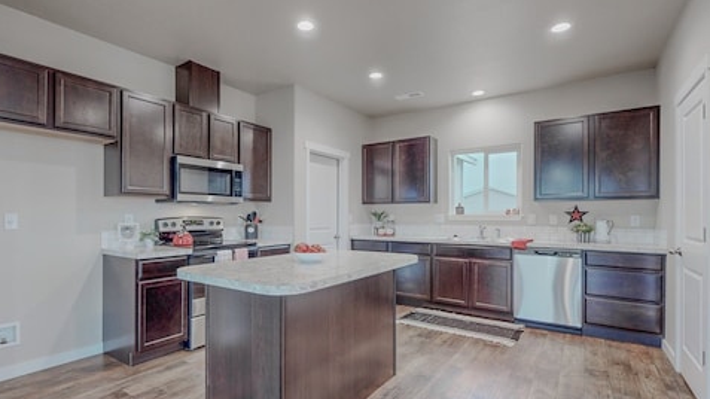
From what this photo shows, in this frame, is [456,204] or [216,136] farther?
[456,204]

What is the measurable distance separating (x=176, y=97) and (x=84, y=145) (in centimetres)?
112

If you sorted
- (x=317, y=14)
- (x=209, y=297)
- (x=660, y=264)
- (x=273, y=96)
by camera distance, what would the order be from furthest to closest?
(x=273, y=96), (x=660, y=264), (x=317, y=14), (x=209, y=297)

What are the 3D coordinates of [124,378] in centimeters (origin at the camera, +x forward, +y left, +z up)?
(279, 176, -137)

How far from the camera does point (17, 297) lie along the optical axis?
9.29 ft

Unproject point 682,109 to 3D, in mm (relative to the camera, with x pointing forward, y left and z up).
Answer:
(3226, -2568, 701)

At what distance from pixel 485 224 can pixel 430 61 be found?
239 centimetres

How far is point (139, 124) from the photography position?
3390 millimetres

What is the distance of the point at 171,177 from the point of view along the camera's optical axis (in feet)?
11.9

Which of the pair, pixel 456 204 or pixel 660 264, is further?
pixel 456 204

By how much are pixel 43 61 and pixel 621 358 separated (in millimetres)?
5497

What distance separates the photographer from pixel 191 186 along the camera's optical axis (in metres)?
3.81

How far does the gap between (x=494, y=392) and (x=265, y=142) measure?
3595mm

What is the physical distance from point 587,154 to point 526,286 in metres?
1.63

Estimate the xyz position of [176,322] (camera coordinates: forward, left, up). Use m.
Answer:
(3.30, 1.59, -1.09)

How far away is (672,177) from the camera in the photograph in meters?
3.56

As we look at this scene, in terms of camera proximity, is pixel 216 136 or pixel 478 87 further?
pixel 478 87

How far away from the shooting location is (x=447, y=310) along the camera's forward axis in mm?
4926

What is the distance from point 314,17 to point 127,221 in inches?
99.2

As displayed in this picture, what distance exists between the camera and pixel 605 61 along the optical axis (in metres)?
4.17

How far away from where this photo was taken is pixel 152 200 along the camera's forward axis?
375cm

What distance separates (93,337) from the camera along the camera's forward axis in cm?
325

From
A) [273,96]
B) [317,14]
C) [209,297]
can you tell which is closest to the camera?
[209,297]
